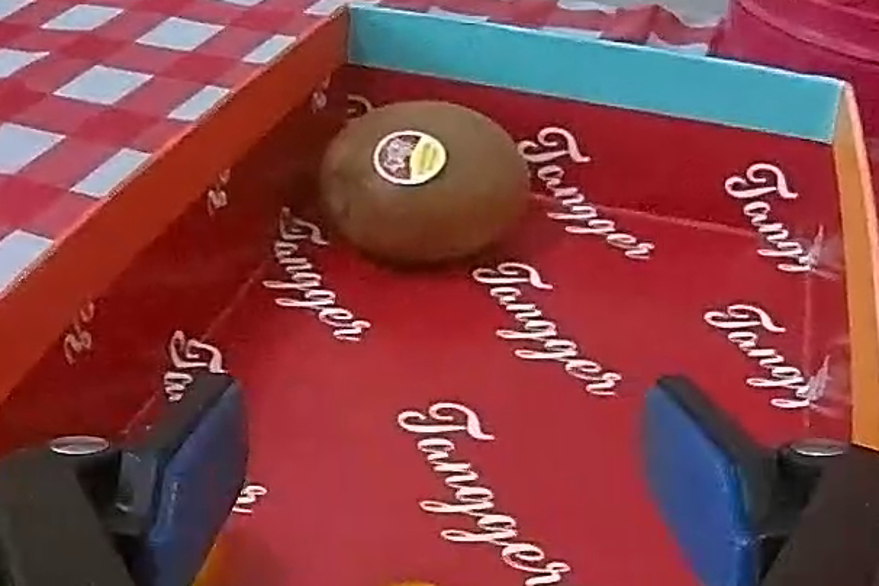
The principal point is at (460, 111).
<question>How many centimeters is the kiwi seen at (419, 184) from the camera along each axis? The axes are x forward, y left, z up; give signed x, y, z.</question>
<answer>(30.1, 0.8, -1.3)</answer>
